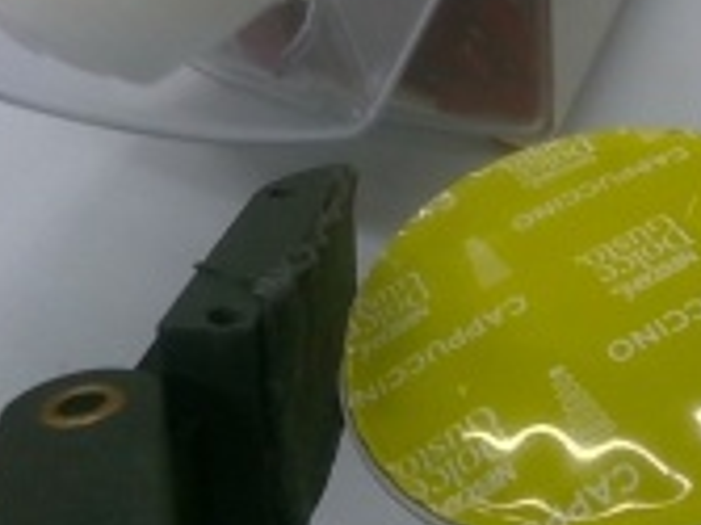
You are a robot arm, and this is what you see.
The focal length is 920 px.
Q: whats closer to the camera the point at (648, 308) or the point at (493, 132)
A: point at (648, 308)
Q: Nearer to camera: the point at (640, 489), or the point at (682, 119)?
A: point at (640, 489)
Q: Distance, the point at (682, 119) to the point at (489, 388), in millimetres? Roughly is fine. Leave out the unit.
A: 195
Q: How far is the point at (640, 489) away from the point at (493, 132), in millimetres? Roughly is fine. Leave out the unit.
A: 170
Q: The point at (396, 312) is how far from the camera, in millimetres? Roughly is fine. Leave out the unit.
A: 85
